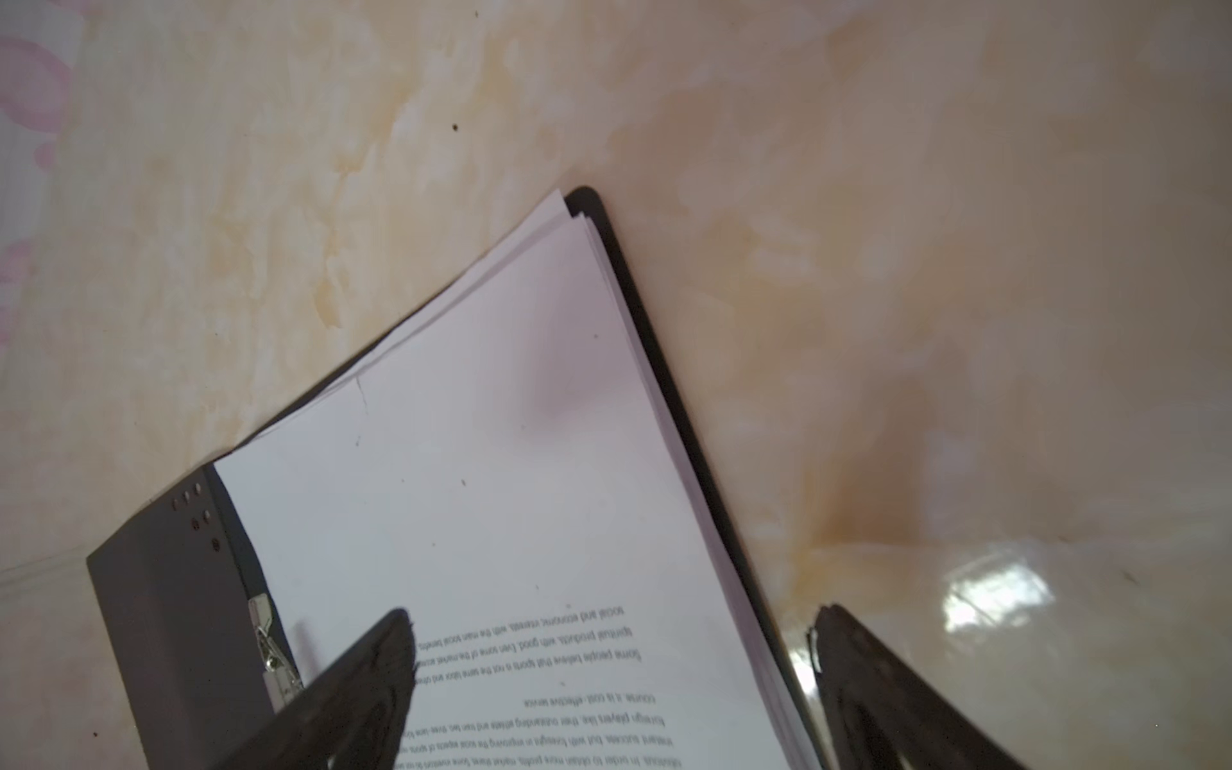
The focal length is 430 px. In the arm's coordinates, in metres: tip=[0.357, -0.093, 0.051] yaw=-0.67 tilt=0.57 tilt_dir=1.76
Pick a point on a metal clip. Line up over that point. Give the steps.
Metal clip: at (284, 685)
Where the gripper would land: (660, 557)
Error right in the image ~ -0.189 m
Error up in the image ~ -0.099 m
Image right, in the arm's axes = (cos(yaw), sin(yaw)) = (cos(-0.67), sin(-0.67)) = (0.784, -0.621)
Image up, in the arm's axes = (-sin(yaw), cos(yaw)) = (0.621, 0.784)
Move = error right * image right + error up * image up = -0.189 * (0.784, -0.621) + (-0.099) * (0.621, 0.784) = (-0.210, 0.040) m
New position = tip + move = (0.357, -0.093) + (-0.210, 0.040) = (0.147, -0.053) m
Distance to move = sqrt((-0.210)**2 + 0.040**2) = 0.214 m
Already lined up (within 0.02 m)? 0.214 >= 0.02, so no
